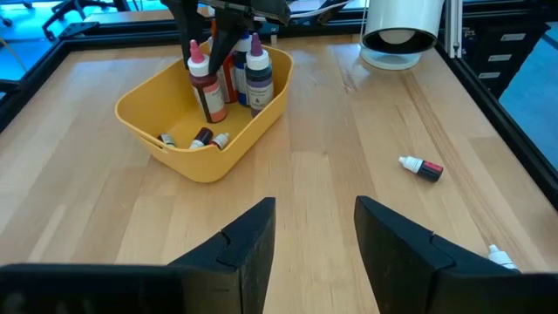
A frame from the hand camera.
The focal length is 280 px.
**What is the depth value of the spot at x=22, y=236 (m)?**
0.303 metres.

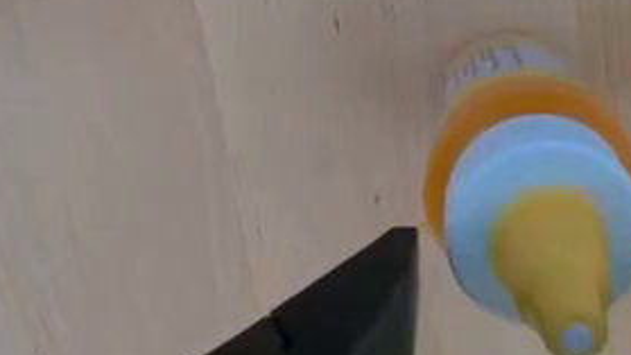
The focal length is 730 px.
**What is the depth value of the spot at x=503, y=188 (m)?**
0.089 metres.

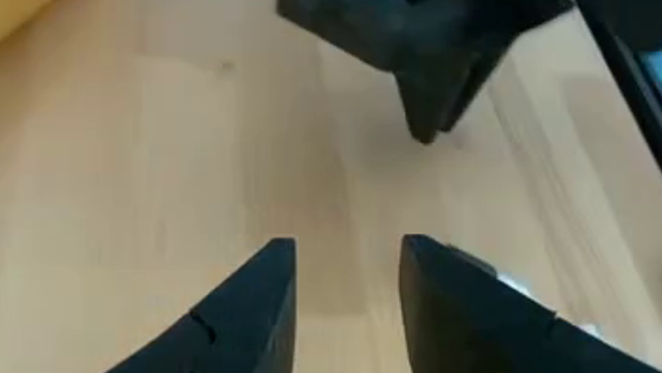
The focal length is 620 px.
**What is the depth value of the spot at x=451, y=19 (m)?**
0.197 metres.

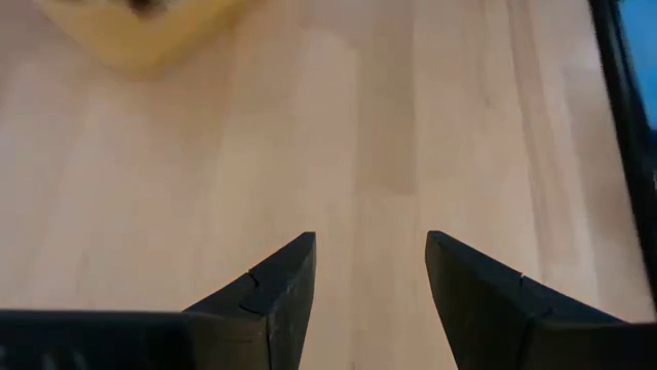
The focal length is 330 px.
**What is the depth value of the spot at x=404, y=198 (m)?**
0.237 metres.

